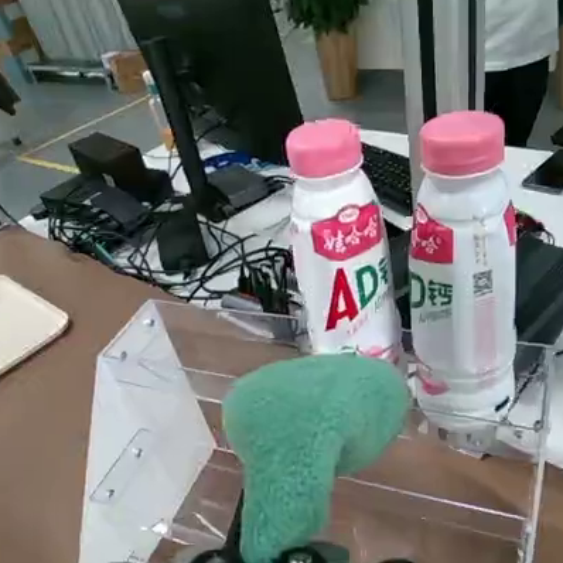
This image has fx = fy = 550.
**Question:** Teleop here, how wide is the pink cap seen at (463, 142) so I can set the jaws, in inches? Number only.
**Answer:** 1.5

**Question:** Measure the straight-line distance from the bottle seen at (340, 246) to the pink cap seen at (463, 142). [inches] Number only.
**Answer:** 3.4

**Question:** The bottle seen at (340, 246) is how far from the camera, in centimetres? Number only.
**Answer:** 30.6

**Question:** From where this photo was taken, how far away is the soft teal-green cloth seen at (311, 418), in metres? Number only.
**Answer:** 0.145

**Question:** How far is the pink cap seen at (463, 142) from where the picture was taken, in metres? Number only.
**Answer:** 0.254

